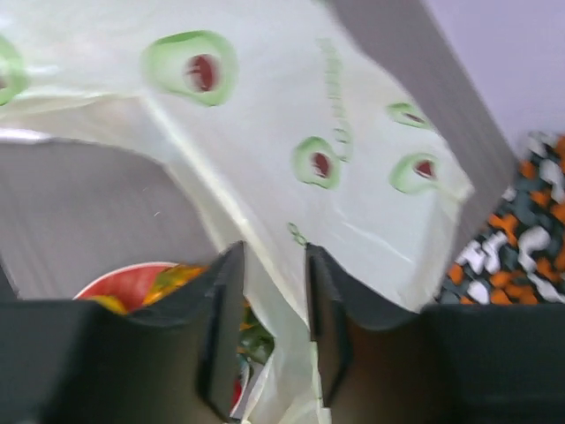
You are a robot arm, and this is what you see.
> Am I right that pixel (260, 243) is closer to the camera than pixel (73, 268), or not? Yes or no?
yes
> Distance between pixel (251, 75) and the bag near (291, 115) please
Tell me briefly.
About 0.045 m apart.
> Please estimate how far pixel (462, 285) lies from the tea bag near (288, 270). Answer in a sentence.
I'd need a view that shows the tea bag, and this one doesn't.
